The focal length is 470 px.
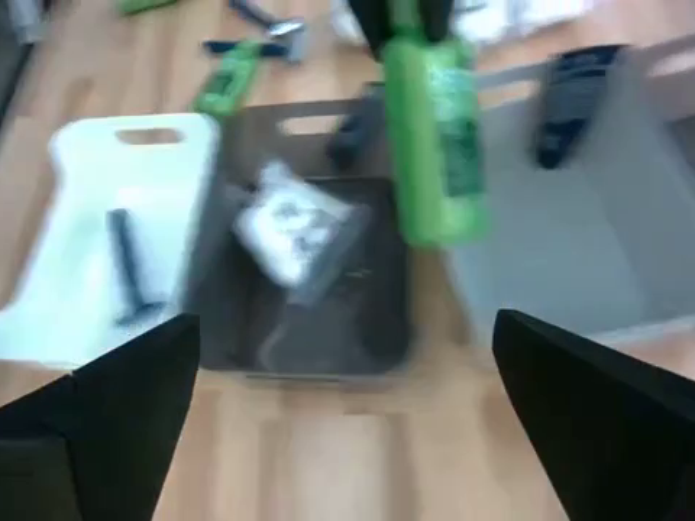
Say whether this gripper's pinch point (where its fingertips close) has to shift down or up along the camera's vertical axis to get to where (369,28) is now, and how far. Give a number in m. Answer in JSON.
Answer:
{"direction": "up", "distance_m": 0.110}

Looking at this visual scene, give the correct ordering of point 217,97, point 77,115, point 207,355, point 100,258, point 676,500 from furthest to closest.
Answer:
1. point 77,115
2. point 217,97
3. point 100,258
4. point 207,355
5. point 676,500

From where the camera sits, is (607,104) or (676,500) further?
(607,104)

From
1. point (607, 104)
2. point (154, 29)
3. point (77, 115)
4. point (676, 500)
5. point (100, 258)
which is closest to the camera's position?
point (676, 500)

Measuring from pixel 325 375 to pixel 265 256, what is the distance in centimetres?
9.4

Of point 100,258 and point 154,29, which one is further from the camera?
point 154,29

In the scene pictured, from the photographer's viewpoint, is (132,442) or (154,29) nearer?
(132,442)

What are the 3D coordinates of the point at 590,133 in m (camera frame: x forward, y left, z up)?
(0.357, -0.176, 0.093)

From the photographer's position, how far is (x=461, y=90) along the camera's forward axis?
0.170 m

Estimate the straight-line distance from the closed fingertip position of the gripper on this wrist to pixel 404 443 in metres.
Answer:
0.224

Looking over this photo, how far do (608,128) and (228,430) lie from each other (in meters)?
0.336

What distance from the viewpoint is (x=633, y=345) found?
30.5cm

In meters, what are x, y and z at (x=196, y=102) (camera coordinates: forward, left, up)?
(0.434, 0.143, 0.149)

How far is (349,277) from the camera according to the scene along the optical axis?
0.364 meters

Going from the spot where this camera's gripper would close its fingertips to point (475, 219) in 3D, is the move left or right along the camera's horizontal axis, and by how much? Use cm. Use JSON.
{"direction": "right", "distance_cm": 4.5}

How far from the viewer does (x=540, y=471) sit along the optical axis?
0.962ft

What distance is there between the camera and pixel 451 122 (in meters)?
0.166

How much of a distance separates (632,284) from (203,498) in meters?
0.322

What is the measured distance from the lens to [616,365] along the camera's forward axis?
7.9 cm

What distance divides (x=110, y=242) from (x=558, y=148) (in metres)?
0.370

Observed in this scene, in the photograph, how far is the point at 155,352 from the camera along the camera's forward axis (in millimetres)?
83

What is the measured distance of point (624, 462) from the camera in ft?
0.240

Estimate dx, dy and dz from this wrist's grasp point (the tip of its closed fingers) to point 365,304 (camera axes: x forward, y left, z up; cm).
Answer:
(24.3, -1.0, -1.5)

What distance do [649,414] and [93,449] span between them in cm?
7.7

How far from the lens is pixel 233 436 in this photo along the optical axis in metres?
0.319

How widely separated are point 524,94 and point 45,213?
16.90 inches

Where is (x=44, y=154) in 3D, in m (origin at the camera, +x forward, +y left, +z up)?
(0.461, 0.313, 0.110)
